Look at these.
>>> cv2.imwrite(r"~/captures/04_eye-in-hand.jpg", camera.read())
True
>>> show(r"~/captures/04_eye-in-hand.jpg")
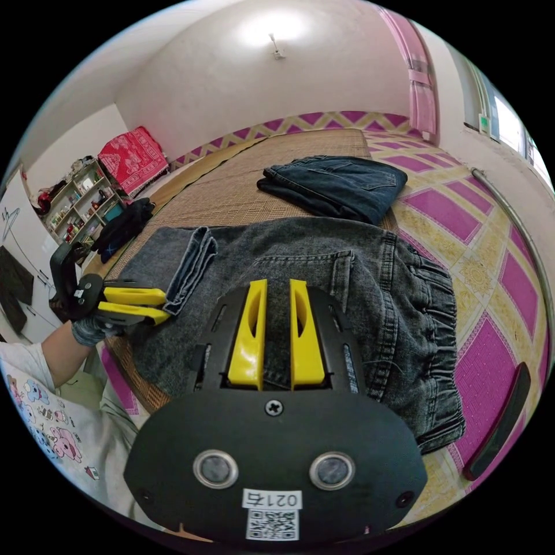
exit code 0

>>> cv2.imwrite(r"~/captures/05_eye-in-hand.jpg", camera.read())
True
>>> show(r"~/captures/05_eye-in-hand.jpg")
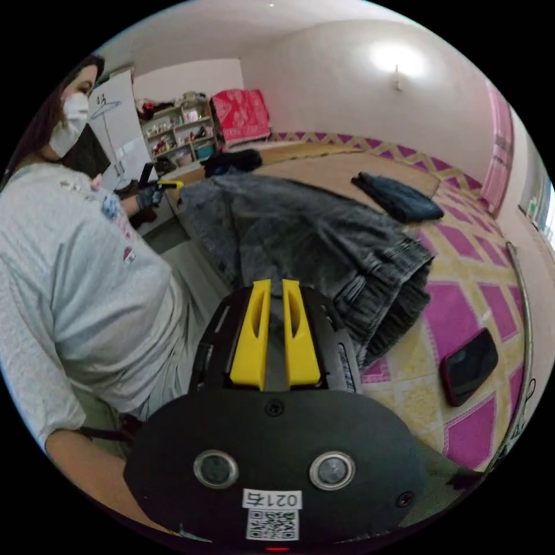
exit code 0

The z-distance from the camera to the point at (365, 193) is 59.5 cm.
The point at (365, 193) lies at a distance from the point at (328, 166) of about 50.9 cm.
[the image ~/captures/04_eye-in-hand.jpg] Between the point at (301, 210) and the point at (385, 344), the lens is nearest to the point at (385, 344).
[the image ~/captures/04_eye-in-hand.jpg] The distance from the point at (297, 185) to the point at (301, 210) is 7.9 cm.
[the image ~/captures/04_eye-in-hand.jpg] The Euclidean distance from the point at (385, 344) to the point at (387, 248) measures 13.4 cm.
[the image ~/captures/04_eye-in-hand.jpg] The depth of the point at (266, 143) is 112.5 cm.
